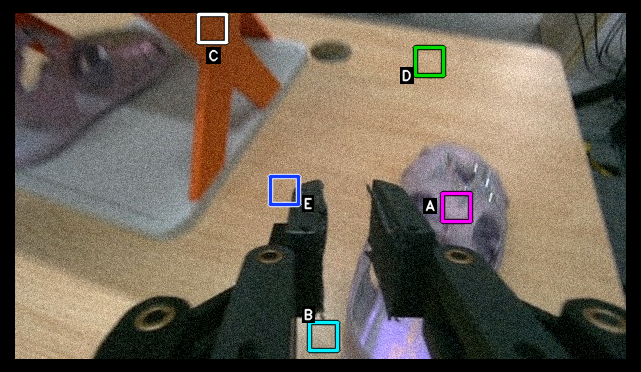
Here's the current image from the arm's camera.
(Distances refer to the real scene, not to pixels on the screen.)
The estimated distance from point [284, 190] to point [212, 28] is 11.7 cm.
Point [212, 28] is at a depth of 18.7 cm.
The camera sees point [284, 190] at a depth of 23.8 cm.
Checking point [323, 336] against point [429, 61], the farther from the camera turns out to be point [429, 61].
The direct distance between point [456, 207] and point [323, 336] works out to 10.3 cm.
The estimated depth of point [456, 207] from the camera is 17.1 cm.
